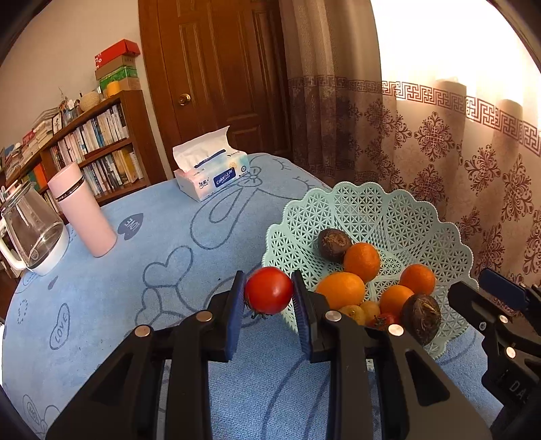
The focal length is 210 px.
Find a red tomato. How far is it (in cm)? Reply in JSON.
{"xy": [269, 290], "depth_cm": 10.4}
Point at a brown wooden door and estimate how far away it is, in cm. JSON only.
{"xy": [216, 73], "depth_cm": 91.3}
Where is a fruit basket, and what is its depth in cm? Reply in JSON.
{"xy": [389, 210], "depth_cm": 22.9}
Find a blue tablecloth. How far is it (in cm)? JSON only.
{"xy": [141, 263], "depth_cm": 24.8}
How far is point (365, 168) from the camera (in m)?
0.80
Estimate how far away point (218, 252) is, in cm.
25.2
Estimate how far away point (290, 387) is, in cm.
12.7
